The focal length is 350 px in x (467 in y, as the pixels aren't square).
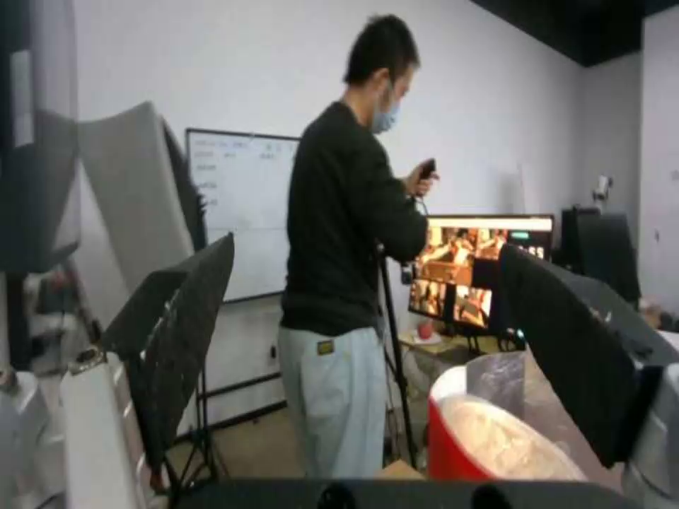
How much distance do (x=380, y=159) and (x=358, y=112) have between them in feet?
0.684

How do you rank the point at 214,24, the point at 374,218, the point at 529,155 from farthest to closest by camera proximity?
the point at 529,155 → the point at 214,24 → the point at 374,218

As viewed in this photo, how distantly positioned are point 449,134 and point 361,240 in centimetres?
327.3

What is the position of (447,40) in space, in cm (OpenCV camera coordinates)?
(125.1, -187.2, 396.5)

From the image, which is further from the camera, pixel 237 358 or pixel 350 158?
pixel 237 358

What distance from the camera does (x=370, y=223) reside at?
1.068m

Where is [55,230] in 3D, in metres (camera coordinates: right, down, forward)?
(-0.370, -0.025, 0.442)

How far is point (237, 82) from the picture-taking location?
2.730 m

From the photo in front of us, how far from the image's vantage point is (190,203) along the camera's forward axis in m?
1.476

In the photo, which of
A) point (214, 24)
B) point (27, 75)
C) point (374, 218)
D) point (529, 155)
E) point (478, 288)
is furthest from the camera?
point (529, 155)

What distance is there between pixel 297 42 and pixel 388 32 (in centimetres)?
208.2

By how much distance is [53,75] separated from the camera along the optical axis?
43.5 cm

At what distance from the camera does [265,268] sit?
2.887 m

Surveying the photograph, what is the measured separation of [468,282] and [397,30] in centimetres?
87.9

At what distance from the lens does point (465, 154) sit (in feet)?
13.568

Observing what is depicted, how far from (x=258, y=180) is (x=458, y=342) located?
1.788 meters

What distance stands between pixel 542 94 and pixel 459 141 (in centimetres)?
177.8

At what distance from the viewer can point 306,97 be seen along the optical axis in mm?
3051

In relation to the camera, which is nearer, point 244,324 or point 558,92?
point 244,324

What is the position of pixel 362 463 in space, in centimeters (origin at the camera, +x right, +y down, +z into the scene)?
(7.3, 49.0, 107.8)

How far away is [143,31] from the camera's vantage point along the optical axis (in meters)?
2.377

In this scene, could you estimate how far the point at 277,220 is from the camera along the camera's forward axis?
9.431 feet
